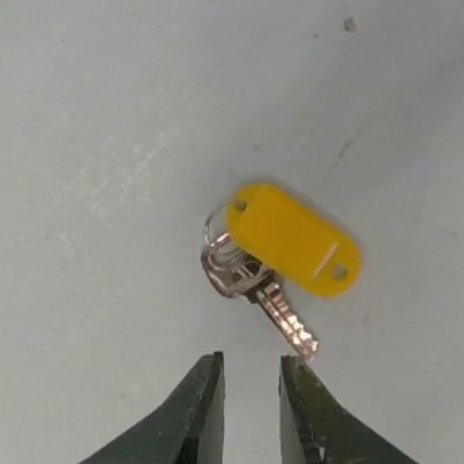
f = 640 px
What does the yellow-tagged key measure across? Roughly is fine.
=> It measures about 23 millimeters.
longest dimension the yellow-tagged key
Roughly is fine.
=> It measures roughly 48 millimeters.
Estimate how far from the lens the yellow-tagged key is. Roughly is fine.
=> Approximately 203 millimeters.
